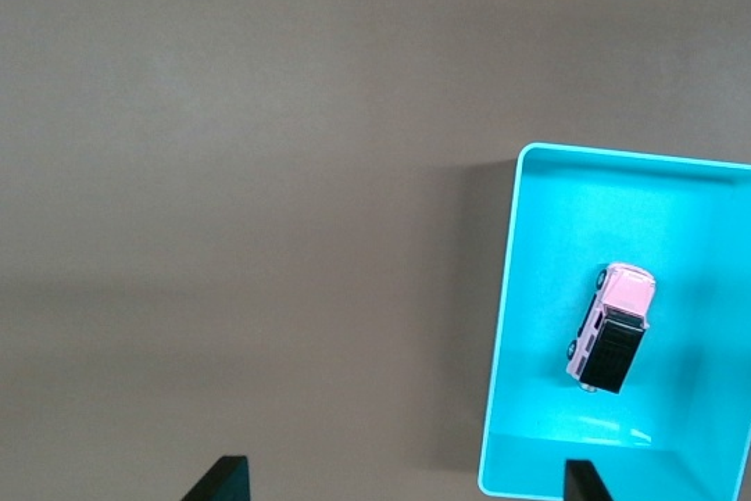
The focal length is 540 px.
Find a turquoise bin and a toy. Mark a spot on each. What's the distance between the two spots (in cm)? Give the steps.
Turquoise bin: at (714, 228), depth ≈ 54.3 cm
Toy: at (603, 349), depth ≈ 51.6 cm
Offset in the image plane ≈ 17.0 cm
Depth offset = 54.3 - 51.6 = 2.7 cm
Total distance = √(offset in the image plane² + depth offset²) = √(17.0² + 2.7²) = 17.2 cm
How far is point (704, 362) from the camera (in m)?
0.555
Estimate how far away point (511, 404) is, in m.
0.585
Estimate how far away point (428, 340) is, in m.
0.572
